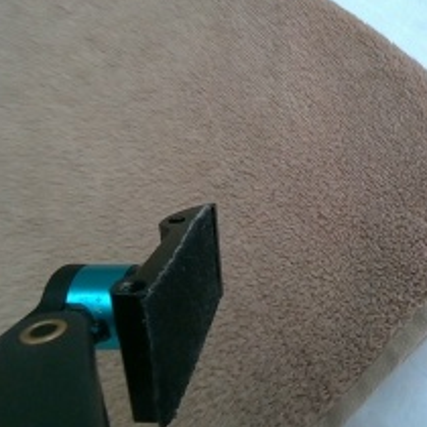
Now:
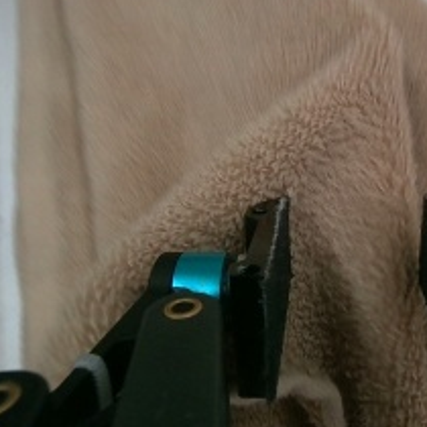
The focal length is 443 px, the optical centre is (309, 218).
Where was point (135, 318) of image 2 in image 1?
on the gripper
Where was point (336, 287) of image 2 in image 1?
moved
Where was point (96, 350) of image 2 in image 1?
on the gripper
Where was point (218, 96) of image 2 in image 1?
out of view
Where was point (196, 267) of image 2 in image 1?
on the gripper
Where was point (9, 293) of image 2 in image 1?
out of view
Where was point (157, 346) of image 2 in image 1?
on the gripper
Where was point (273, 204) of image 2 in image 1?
moved
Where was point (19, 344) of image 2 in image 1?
out of view
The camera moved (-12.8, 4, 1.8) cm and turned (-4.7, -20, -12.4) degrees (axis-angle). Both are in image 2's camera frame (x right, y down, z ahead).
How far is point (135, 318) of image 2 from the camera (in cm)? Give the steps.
In image 1: it moves with the camera, so can't triangulate
Estimated depth ≈ 7.4 cm
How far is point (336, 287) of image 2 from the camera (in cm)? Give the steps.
In image 1: it moved, so can't triangulate
Estimated depth ≈ 12.5 cm
